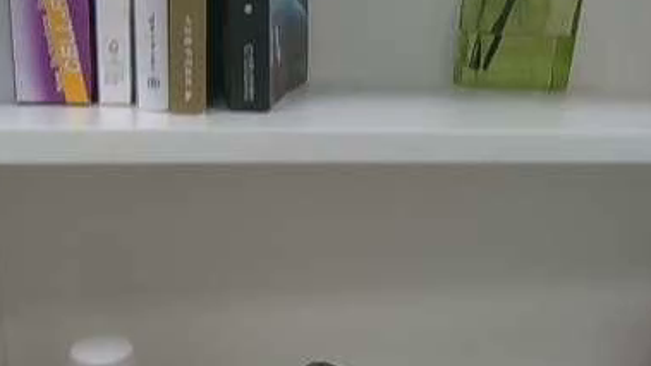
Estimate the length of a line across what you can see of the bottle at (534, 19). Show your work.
Real size ≈ 9.9 cm
Edges: (461, 13), (577, 23)
Size in the image = √((577 - 461)² + (23 - 13)²) = 116 px
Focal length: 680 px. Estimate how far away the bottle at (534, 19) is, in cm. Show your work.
Distance = focal length × real size / size in the image = 680 × 9.9 / 116 = 58.0 cm
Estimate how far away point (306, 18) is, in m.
0.55
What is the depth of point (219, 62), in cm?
39.1
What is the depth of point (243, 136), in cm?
34.4
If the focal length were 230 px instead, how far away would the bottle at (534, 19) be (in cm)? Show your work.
Distance = focal length × real size / size in the image = 230 × 9.9 / 116 = 19.6 cm
